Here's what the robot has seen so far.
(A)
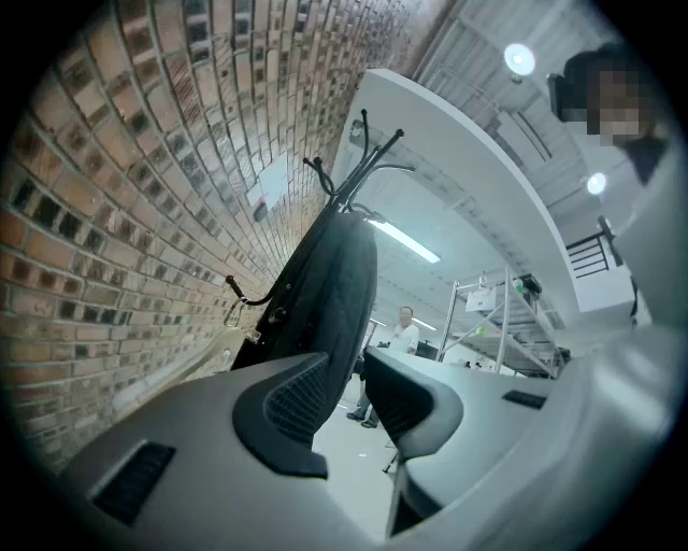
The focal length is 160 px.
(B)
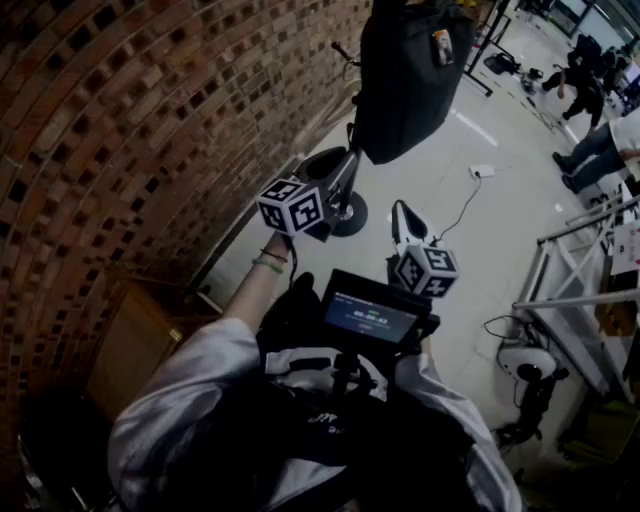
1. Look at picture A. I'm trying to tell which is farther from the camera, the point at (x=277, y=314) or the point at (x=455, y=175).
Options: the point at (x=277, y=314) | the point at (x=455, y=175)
the point at (x=455, y=175)
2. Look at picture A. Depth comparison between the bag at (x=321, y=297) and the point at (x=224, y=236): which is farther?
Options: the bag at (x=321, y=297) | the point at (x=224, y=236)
the point at (x=224, y=236)
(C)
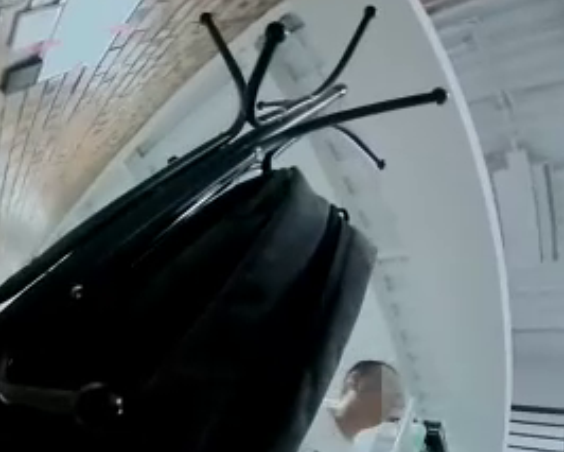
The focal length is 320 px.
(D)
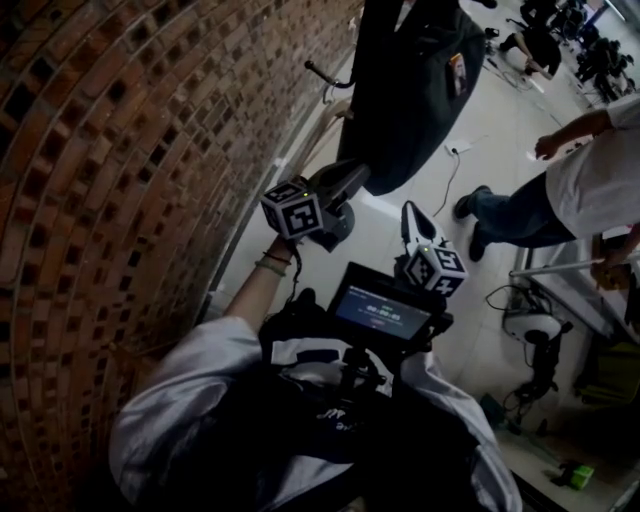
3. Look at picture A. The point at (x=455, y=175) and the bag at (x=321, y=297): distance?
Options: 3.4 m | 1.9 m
1.9 m
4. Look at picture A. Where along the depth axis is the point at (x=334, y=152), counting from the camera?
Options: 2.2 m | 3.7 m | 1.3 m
1.3 m
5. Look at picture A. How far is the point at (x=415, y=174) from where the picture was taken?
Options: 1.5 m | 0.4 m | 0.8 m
1.5 m
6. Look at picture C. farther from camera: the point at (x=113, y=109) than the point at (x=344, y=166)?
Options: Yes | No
No
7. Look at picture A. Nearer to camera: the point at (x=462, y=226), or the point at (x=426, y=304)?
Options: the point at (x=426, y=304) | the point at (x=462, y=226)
the point at (x=462, y=226)
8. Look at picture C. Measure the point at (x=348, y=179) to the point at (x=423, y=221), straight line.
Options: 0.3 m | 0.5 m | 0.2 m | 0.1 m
0.5 m
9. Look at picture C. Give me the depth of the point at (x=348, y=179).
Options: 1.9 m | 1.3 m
1.9 m
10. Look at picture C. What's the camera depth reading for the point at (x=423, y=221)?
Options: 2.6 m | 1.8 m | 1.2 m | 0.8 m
1.8 m
